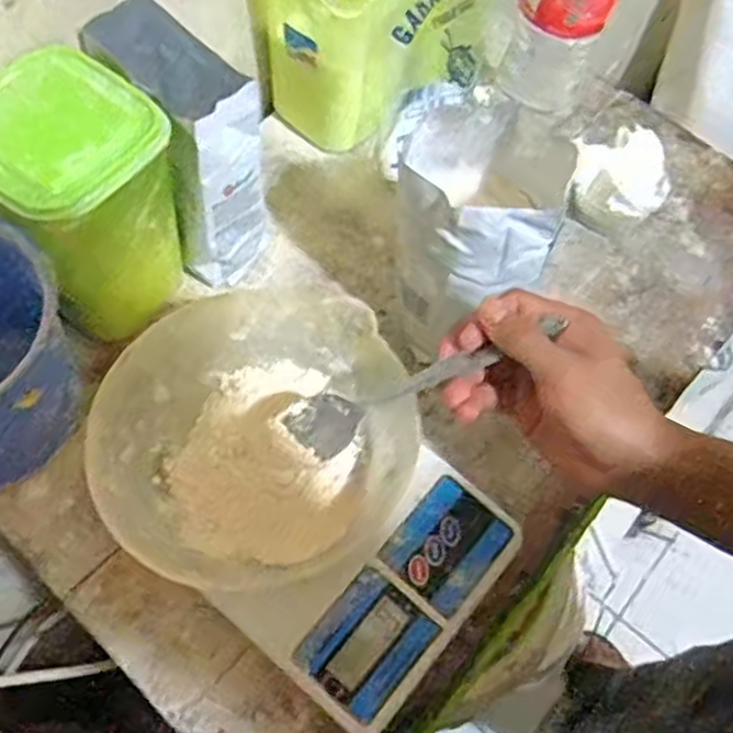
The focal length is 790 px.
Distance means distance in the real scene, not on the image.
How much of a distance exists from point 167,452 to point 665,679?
59.5 centimetres

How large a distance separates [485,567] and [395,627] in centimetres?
6.3

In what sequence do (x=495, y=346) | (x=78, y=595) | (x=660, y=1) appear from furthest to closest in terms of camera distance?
(x=660, y=1) → (x=78, y=595) → (x=495, y=346)

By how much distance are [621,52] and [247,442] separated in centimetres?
110.0

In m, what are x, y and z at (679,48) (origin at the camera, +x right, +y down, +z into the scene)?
(0.490, -0.497, 1.246)

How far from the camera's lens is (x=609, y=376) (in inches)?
15.21

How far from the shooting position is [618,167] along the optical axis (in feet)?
1.906

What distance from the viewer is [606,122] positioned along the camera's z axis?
2.202ft

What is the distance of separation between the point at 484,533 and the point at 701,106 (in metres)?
1.092

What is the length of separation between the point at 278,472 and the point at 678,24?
43.29 inches

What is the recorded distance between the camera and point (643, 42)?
125.5 centimetres

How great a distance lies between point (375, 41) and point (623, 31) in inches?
33.86

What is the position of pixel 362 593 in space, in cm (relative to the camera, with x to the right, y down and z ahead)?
(-0.2, 12.9, 45.2)

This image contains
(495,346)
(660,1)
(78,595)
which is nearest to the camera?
(495,346)

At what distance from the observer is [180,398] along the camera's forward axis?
18.90 inches

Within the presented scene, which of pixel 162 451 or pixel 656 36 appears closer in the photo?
pixel 162 451

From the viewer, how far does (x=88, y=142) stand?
420 mm

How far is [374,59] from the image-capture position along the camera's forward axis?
0.562m

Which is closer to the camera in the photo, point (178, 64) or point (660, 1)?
point (178, 64)

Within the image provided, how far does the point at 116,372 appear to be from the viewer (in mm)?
459

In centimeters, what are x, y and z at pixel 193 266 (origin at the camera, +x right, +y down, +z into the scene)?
(-12.2, -7.1, 55.8)

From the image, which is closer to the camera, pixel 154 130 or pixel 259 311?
pixel 154 130

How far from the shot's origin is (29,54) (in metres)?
0.439
